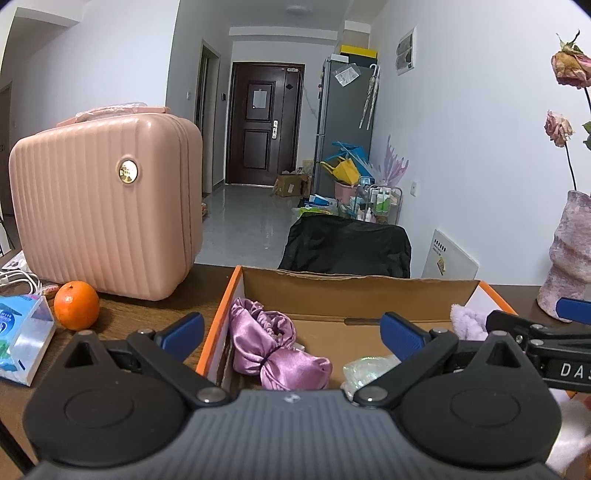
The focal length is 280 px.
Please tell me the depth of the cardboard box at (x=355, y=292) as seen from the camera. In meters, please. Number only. 0.33
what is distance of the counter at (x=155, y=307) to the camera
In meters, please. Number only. 0.33
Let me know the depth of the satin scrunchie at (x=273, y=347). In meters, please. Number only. 0.22
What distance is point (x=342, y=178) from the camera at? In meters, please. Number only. 2.48
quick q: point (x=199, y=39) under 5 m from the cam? Yes
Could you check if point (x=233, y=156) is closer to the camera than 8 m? Yes
